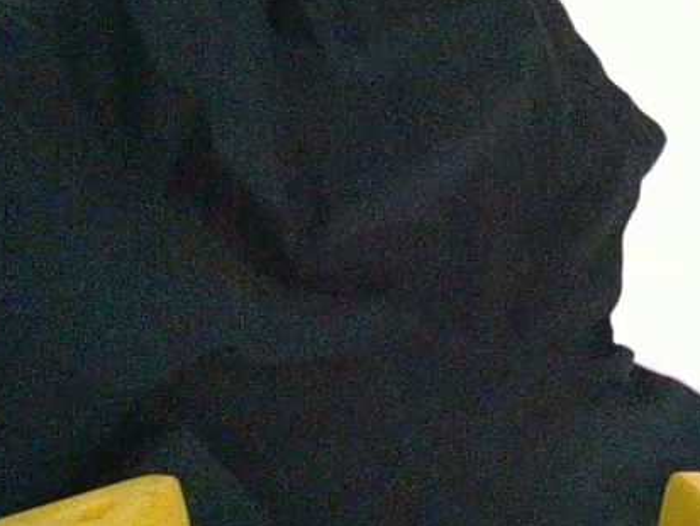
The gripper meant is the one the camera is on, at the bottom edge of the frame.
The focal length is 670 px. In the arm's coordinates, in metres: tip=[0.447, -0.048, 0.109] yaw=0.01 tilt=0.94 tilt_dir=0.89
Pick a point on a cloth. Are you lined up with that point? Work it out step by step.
Cloth: pixel (380, 280)
Going straight down, the gripper lands at: (194, 473)
Error right in the image ≈ 0.054 m
Error up in the image ≈ 0.051 m
Image right, in the arm's axes = (cos(yaw), sin(yaw)) = (cos(0.01), sin(0.01)) = (1.000, 0.010)
Image up, in the arm's axes = (-sin(yaw), cos(yaw)) = (-0.010, 1.000)
Move = error right * image right + error up * image up = 0.054 * (1.000, 0.010) + 0.051 * (-0.010, 1.000) = (0.053, 0.052) m
New position = tip + move = (0.447, -0.048) + (0.053, 0.052) = (0.500, 0.004) m
Length of the move = sqrt(0.053^2 + 0.052^2) = 0.074 m
Lined up (within 0.02 m)? 0.074 >= 0.02, so no
